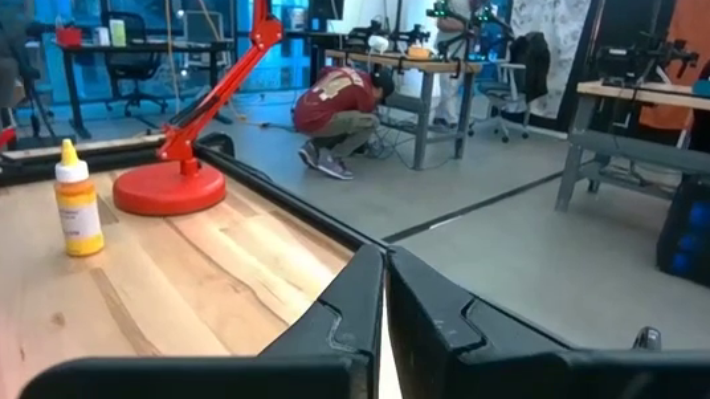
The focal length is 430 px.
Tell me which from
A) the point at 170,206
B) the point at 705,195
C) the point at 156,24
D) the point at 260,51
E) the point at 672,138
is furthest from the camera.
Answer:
the point at 156,24

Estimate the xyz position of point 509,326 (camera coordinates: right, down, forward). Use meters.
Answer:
(0.024, 0.019, 0.066)

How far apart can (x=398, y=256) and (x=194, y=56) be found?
13.323ft

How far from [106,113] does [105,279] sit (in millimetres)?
3839

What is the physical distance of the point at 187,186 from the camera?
581 mm

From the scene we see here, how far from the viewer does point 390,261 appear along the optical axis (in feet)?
0.310

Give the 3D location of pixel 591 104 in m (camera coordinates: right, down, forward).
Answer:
(1.244, -0.502, 2.267)

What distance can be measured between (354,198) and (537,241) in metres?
0.992

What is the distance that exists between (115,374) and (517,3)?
4361 millimetres

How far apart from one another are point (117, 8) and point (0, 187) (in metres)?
3.562

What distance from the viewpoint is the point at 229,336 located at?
13.85 inches

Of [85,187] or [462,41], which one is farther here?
[462,41]

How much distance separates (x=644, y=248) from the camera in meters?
2.188

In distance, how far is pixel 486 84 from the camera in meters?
3.851

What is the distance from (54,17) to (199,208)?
3.859m

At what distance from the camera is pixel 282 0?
3815 millimetres

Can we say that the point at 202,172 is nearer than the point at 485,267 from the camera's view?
Yes

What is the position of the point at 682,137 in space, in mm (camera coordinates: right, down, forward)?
(1687, -320, 2213)

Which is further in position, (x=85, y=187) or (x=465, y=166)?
(x=465, y=166)

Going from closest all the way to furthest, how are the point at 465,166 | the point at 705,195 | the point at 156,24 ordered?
1. the point at 705,195
2. the point at 465,166
3. the point at 156,24

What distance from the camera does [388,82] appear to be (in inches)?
122.22

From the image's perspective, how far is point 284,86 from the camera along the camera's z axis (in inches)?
168.67

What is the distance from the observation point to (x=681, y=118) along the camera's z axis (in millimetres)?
2214
